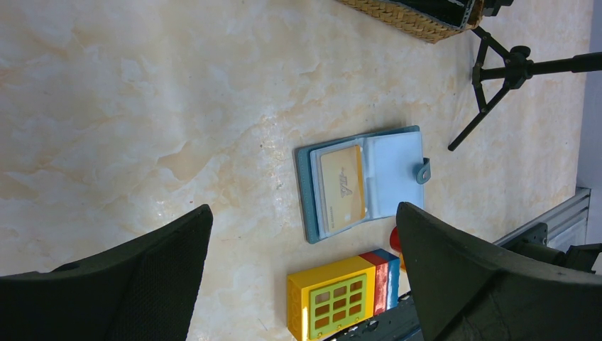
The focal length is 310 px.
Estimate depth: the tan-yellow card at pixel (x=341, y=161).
324 millimeters
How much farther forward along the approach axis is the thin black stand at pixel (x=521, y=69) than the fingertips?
248 millimeters
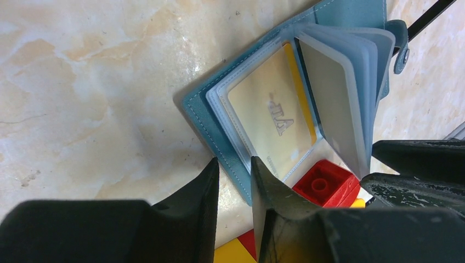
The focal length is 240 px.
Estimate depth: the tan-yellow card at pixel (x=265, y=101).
144 millimeters
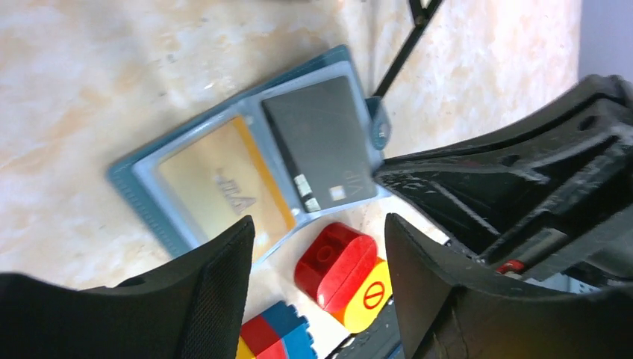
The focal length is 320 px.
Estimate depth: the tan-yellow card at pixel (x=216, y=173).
184 millimeters
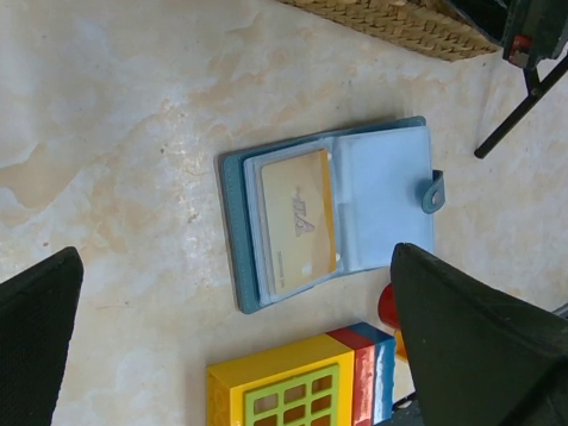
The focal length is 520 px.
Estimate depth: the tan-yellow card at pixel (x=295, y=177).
325 millimeters
